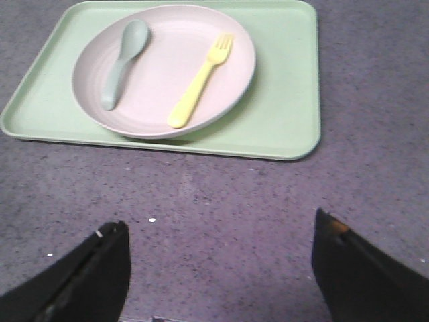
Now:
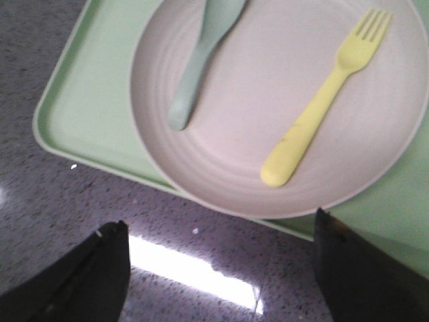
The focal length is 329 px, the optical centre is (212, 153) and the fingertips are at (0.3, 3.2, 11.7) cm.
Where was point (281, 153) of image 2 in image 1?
[179, 108]
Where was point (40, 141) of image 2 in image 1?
[6, 131]
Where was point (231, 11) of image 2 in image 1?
[139, 44]
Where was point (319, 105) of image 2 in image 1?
[199, 80]
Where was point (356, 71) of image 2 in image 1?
[219, 63]
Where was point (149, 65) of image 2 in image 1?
[85, 75]
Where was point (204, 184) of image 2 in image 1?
[131, 135]
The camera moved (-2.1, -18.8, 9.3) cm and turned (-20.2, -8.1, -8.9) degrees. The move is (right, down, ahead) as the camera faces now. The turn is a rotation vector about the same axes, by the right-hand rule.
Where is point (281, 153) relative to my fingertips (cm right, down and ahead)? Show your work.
In image 1: (179, 108)
Lens distortion: small
With the camera's turn undone = (179, 108) rotated by (20.2, 8.1, 8.9) degrees = (243, -23)
Parallax in y = -23 - 153 = -176 px
Pixels from centre = -23 - 153 = -176 px
Depth = (focal length * move down - pixels from centre * move ahead) / parallax = (329 * (-18.8) - (-176) * 9.3) / (-176) = (-6185.2 - (-1636.8)) / (-176) = -4548.4 / (-176) = 25.8 cm
Right of the camera = (x - centre x) * depth / focal length = (281 - 212) * 25.8 / 329 = 5.4 cm
Down from the camera = (y - centre y) * depth / focal length = (153 - 153) * 25.8 / 329 = 0.0 cm
Offset = (right, down, depth) - fingertips = (5.4, 0.0, 25.8) - (0.3, 3.2, 11.7) = (5.1, -3.2, 14.1) cm
Would the fingertips close on that exact spot? no
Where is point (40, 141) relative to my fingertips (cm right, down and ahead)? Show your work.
In image 1: (6, 131)
Lens distortion: small
With the camera's turn undone = (6, 131) rotated by (20.2, 8.1, 8.9) degrees = (64, -17)
Parallax in y = -17 - 141 = -158 px
Pixels from centre = -17 - 153 = -170 px
Depth = (focal length * move down - pixels from centre * move ahead) / parallax = (329 * (-18.8) - (-170) * 9.3) / (-158) = (-6185.2 - (-1581)) / (-158) = -4604.2 / (-158) = 29.1 cm
Right of the camera ~ -15.0 cm
Down from the camera ~ -1.1 cm
Offset = (right, down, depth) - fingertips = (-15.0, -1.1, 29.1) - (0.3, 3.2, 11.7) = (-15.3, -4.3, 17.4) cm
Would the fingertips close on that exact spot? no
